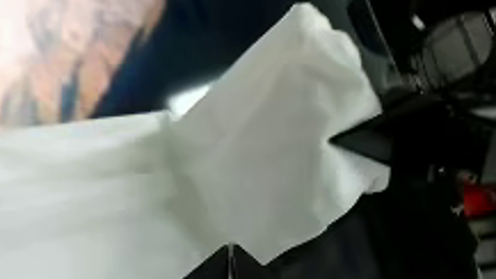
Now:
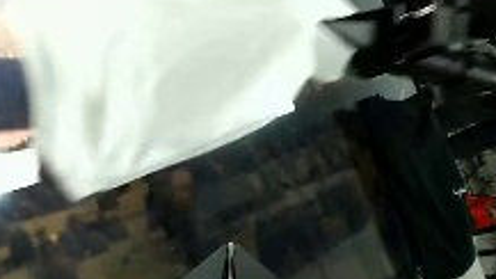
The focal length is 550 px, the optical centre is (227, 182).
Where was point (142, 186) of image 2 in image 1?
hidden
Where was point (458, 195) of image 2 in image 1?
[455, 213]
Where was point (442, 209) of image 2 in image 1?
[441, 232]
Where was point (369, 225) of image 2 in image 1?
[363, 259]
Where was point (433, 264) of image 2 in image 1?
out of view
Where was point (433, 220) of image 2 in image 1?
[431, 245]
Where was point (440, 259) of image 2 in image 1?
out of view
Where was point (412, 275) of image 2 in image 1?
out of view
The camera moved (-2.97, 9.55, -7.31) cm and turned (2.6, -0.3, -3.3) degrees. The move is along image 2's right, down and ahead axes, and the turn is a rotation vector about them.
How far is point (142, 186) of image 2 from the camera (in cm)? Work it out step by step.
In image 1: hidden, so can't triangulate
Depth by eye ≈ 58.5 cm
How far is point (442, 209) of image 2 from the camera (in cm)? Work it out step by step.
In image 1: (441, 232)
Lens distortion: small
With the camera's turn undone = (441, 232) rotated by (-2.6, 0.3, 3.3) degrees = (442, 270)
Shift in y = 270 - 209 = 61 px
Pixels from centre = 270 - 182 = 88 px
Depth = (focal length · move down - pixels from centre · move ahead) / shift = (550 · 9.55 - 88 · (-7.31)) / 61 = (5252.5 - (-643.28)) / 61 = 5895.78 / 61 = 96.7 cm
